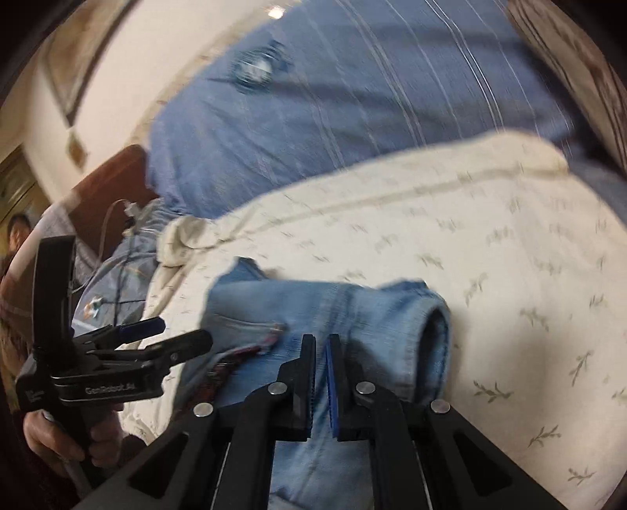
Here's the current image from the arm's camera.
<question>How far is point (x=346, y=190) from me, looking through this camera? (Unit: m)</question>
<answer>0.354 metres</answer>
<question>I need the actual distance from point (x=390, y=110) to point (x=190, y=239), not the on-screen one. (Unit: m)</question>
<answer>0.491 metres</answer>
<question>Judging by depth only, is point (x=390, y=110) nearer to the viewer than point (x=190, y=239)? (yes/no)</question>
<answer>Yes</answer>
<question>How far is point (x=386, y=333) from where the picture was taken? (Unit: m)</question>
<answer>0.109 metres</answer>
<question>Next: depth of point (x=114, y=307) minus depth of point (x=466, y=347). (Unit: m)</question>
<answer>0.269 metres</answer>
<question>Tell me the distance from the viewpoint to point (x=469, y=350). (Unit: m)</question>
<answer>0.126 metres</answer>
